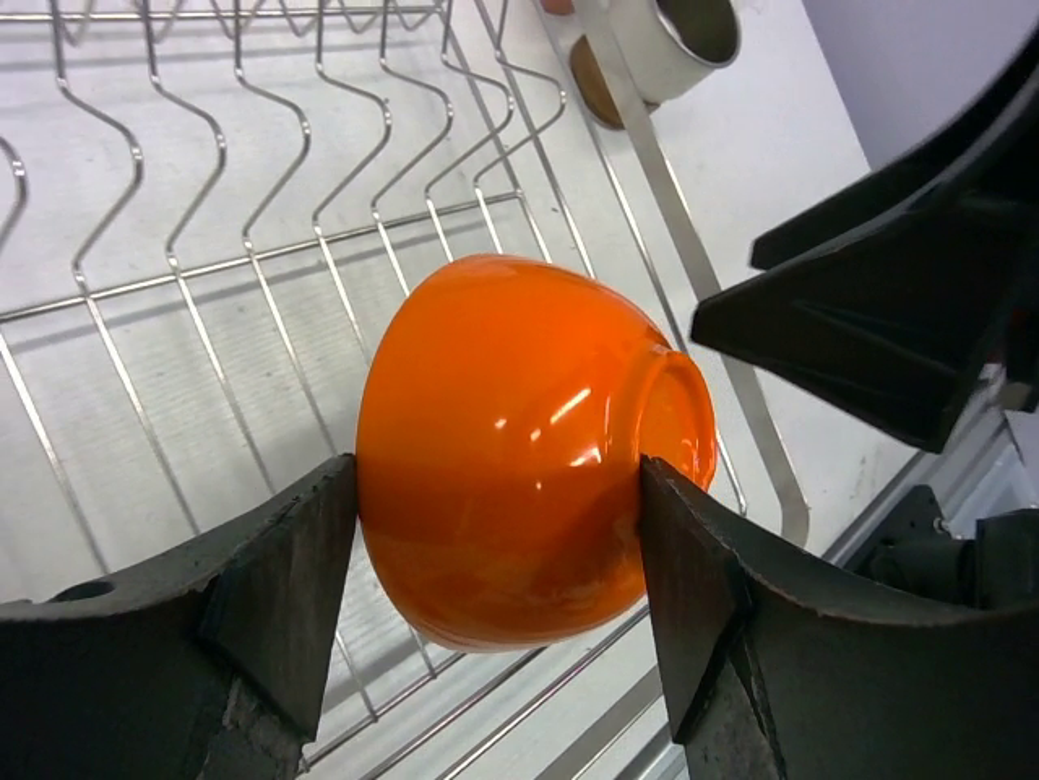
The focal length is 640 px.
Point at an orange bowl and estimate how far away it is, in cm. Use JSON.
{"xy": [521, 385], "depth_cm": 13.3}
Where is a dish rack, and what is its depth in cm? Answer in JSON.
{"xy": [239, 179], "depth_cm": 28.6}
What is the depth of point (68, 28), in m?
0.260
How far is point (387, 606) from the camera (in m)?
0.288
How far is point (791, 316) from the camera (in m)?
0.183
